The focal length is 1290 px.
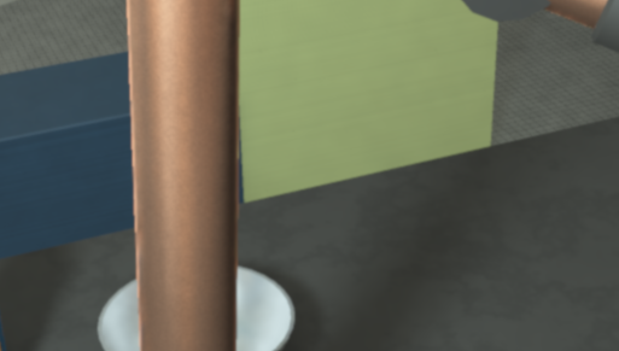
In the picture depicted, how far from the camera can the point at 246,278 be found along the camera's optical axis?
1.03 meters

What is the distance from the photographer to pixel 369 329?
1.03 meters

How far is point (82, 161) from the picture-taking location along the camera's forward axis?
2.56m

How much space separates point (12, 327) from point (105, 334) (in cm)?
11.2

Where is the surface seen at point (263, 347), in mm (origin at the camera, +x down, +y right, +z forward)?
(133, -35, 993)

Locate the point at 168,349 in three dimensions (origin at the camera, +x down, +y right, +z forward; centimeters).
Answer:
(9.1, -7.4, 67.4)

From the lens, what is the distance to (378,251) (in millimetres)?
1125

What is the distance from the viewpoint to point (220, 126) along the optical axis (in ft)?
2.02

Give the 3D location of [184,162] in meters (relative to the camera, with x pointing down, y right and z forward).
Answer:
(-0.006, -0.060, 0.616)

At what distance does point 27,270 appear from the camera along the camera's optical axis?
111.0cm

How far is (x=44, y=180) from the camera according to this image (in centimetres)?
254.4

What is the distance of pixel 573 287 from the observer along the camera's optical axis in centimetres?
107.3

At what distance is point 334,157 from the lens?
2.81 m
